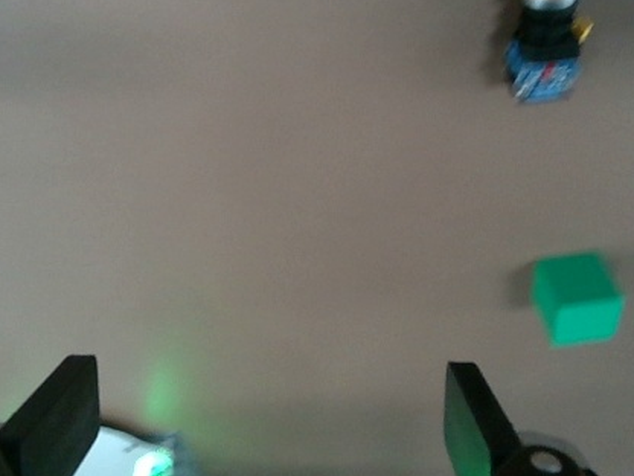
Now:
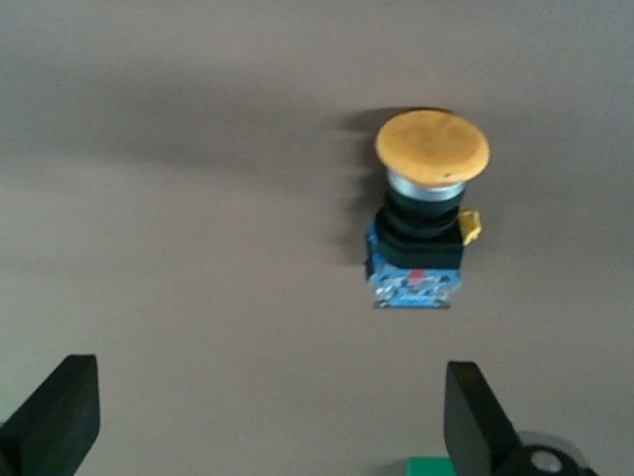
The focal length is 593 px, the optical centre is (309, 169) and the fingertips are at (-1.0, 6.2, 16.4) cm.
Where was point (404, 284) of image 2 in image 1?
[539, 81]
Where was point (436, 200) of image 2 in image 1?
[560, 9]
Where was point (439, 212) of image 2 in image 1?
[563, 16]
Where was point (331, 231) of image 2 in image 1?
[478, 58]
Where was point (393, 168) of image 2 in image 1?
out of view
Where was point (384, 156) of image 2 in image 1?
out of view
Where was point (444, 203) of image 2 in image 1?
[565, 10]
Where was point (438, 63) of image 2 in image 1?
out of view
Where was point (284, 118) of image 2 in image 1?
out of view
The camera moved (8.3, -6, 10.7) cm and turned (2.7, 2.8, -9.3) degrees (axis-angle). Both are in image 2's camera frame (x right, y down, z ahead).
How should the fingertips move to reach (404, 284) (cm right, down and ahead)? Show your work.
Match in image 1: (539, 81)
Lens distortion: small
Without the rotation = (539, 81) rotated by (-2.7, -2.8, 9.3) degrees = (514, 146)
Shift in y = 146 - 284 = -138 px
Pixels from centre = 146 - 169 = -23 px
Depth = (focal length * move down - pixels from centre * move ahead) / shift = (593 * (-6) - (-23) * 10.7) / (-138) = (-3558 - (-246.1)) / (-138) = -3311.9 / (-138) = 24.0 cm
Right of the camera = (x - centre x) * depth / focal length = (404 - 309) * 24.0 / 593 = 3.8 cm
Down from the camera = (y - centre y) * depth / focal length = (284 - 169) * 24.0 / 593 = 4.7 cm
From the fingertips = (right, down, depth) - fingertips = (3.8, 4.7, 24.0) - (-1.0, 6.2, 16.4) = (4.8, -1.5, 7.6) cm
If I closed now, would that point be between the fingertips? no
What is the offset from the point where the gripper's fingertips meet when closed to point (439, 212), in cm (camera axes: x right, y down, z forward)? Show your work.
Match in image 1: (563, 16)
Lens distortion: small
Without the rotation = (563, 16) rotated by (-2.7, -2.8, 9.3) degrees = (546, 87)
Shift in y = 87 - 212 = -125 px
Pixels from centre = 87 - 169 = -82 px
Depth = (focal length * move down - pixels from centre * move ahead) / shift = (593 * (-6) - (-82) * 10.7) / (-125) = (-3558 - (-877.4)) / (-125) = -2680.6 / (-125) = 21.4 cm
Right of the camera = (x - centre x) * depth / focal length = (439 - 309) * 21.4 / 593 = 4.7 cm
Down from the camera = (y - centre y) * depth / focal length = (212 - 169) * 21.4 / 593 = 1.6 cm
From the fingertips = (right, down, depth) - fingertips = (4.7, 1.6, 21.4) - (-1.0, 6.2, 16.4) = (5.7, -4.6, 5.0) cm
If I closed now, would that point be between the fingertips? no
